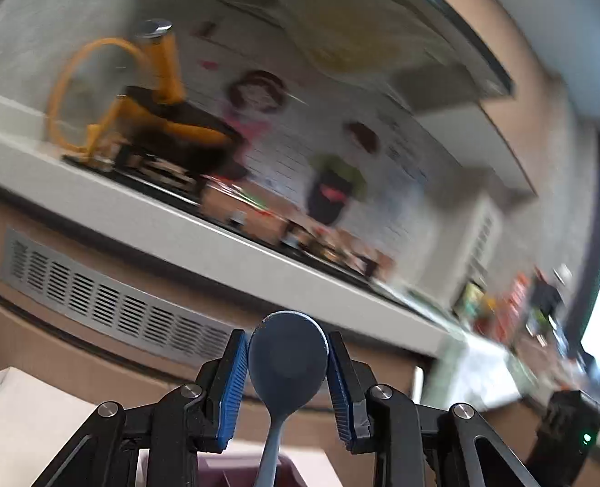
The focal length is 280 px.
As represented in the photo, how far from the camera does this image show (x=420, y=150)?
1.069m

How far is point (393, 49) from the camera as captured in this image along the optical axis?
0.642 meters

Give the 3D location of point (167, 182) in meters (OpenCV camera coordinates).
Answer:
(-0.259, -0.124, 0.500)

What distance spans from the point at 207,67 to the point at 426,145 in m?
0.912

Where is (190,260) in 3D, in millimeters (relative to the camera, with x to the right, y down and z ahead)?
(-119, 17, 290)

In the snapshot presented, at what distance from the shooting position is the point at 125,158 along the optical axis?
0.447m

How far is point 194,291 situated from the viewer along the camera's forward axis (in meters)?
0.323

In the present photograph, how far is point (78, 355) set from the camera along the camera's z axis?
0.279 m

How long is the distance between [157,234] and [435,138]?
46.75 inches

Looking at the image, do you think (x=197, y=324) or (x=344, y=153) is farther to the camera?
(x=344, y=153)

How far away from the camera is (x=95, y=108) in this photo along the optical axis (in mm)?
540

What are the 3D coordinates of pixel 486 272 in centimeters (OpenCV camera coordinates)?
(79.3, 10.9, 99.5)

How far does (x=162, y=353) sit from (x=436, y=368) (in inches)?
19.13

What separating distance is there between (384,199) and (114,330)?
0.993 m

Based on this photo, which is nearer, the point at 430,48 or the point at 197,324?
the point at 197,324

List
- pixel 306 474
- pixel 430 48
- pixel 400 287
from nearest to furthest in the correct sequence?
pixel 306 474
pixel 430 48
pixel 400 287

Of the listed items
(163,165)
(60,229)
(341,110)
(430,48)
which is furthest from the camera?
(341,110)

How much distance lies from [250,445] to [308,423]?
11.1cm

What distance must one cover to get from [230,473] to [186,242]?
0.272 meters

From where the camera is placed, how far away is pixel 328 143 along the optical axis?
939 millimetres

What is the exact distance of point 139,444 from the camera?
5.5 cm

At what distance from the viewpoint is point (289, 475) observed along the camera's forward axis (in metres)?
0.263

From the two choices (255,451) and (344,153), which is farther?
(344,153)
